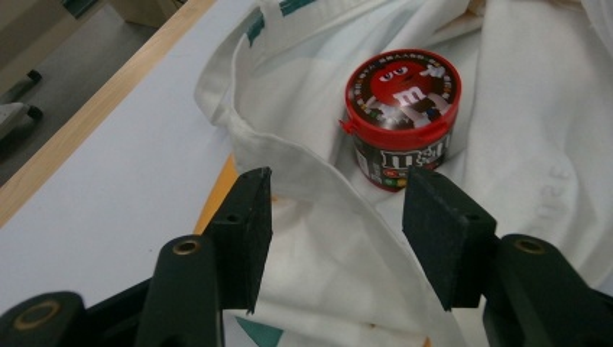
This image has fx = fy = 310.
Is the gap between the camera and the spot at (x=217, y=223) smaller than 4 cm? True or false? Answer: False.
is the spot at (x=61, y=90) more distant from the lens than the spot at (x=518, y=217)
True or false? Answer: True.
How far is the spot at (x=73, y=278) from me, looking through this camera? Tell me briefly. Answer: The spot at (x=73, y=278) sits about 26.1 cm away.
